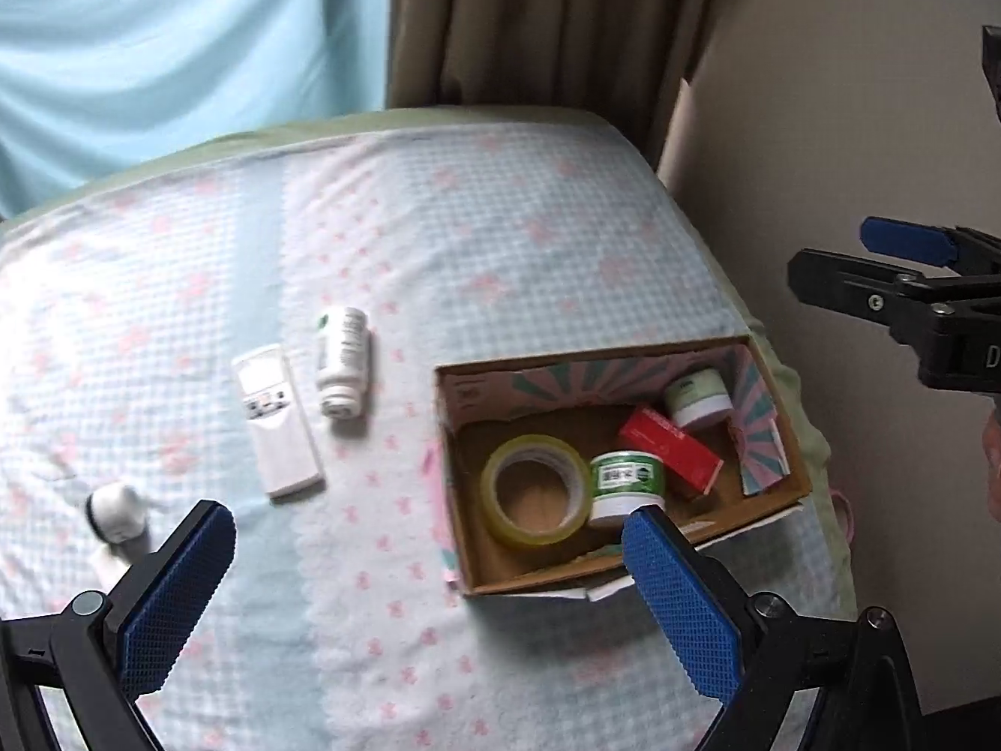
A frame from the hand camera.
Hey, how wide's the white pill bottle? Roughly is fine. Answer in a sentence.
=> A grasp on the white pill bottle requires a jaw opening of about 5 cm.
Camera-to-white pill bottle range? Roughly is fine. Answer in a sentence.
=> The range from the camera to the white pill bottle is 42 cm.
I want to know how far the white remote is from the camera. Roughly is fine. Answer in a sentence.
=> The depth of the white remote is 41 cm.
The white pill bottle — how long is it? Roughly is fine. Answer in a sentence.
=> A ruler laid along the white pill bottle would read about 11 cm.
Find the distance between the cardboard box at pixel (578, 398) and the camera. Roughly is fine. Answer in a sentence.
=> Looking through the camera, the cardboard box at pixel (578, 398) is about 42 cm away.
